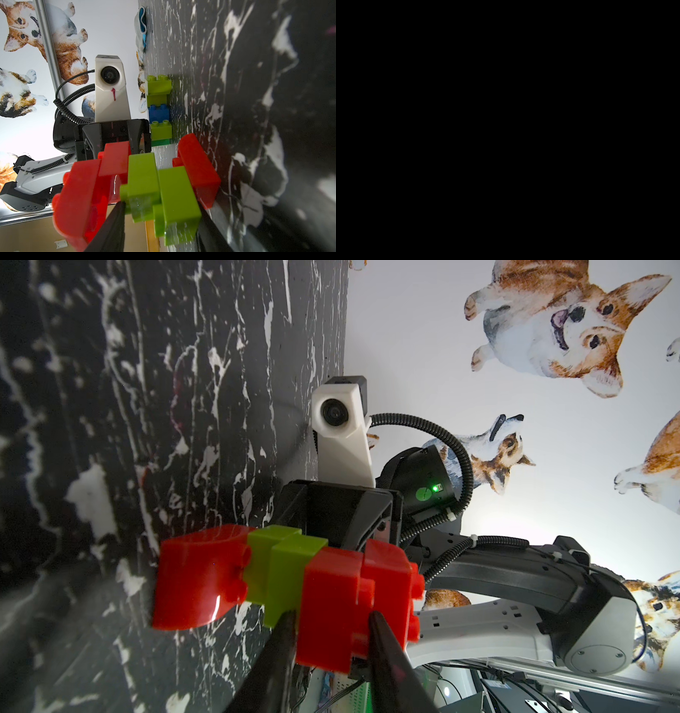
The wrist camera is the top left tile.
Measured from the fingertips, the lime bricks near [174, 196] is 2.8 centimetres away.
